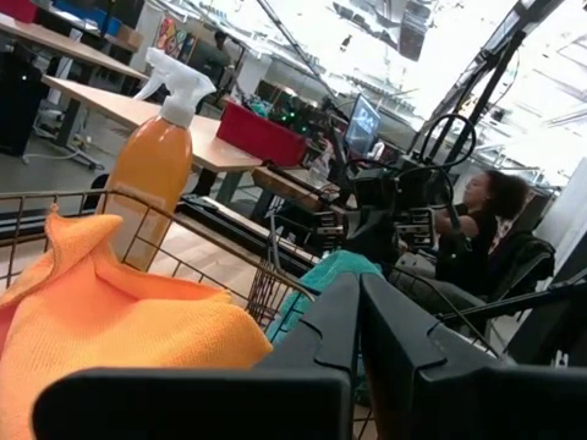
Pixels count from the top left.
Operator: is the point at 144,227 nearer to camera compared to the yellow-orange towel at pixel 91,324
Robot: no
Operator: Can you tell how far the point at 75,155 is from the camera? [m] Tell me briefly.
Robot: The point at 75,155 sits 3.43 metres from the camera.
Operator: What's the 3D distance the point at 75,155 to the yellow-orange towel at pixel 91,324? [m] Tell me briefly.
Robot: Between the point at 75,155 and the yellow-orange towel at pixel 91,324, the distance is 3.62 metres.
